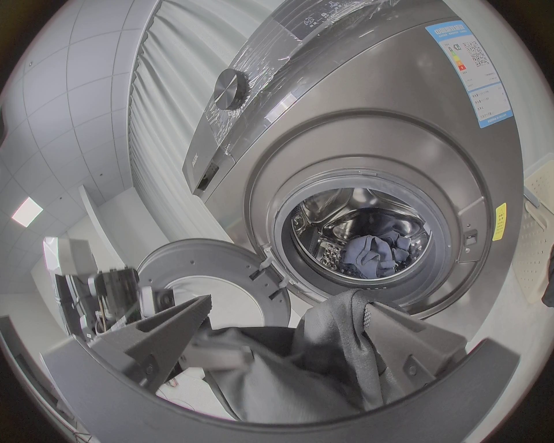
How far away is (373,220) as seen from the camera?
51.8cm

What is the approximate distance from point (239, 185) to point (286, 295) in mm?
297

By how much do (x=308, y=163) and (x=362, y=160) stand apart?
7.1 cm

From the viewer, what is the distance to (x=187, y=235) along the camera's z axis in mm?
2127

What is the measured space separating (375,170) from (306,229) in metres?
0.465

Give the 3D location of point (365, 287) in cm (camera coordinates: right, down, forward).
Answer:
(22.8, 17.2, 33.5)

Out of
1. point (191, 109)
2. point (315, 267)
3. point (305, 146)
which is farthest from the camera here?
point (191, 109)

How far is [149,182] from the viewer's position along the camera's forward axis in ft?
6.580

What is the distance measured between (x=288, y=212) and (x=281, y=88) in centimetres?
18.0

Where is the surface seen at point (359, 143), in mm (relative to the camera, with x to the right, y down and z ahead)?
(93, -88, 143)

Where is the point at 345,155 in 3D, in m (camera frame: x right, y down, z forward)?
(0.082, -0.080, 0.161)

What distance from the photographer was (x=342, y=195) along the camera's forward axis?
466 mm

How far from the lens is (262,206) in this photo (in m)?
0.287

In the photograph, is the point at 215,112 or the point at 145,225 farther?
the point at 145,225

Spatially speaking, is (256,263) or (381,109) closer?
(381,109)

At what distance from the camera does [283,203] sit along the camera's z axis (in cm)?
24.7

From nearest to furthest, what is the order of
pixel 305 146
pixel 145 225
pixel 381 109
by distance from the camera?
pixel 381 109 → pixel 305 146 → pixel 145 225

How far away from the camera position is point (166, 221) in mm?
2364

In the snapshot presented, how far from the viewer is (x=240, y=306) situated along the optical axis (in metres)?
0.341

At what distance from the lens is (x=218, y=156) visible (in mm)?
245

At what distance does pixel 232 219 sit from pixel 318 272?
0.270 meters

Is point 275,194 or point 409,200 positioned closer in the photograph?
point 409,200

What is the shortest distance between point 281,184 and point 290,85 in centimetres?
14.0
